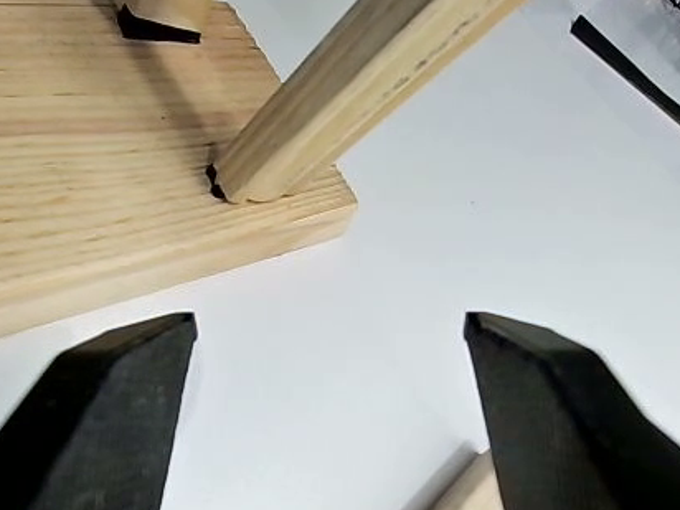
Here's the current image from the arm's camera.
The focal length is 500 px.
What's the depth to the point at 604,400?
6.4 centimetres

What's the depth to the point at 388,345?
22.4 centimetres

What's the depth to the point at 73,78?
19.4 centimetres

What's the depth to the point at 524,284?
29.3 centimetres

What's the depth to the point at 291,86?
16.2 centimetres

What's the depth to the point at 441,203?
30.0 centimetres

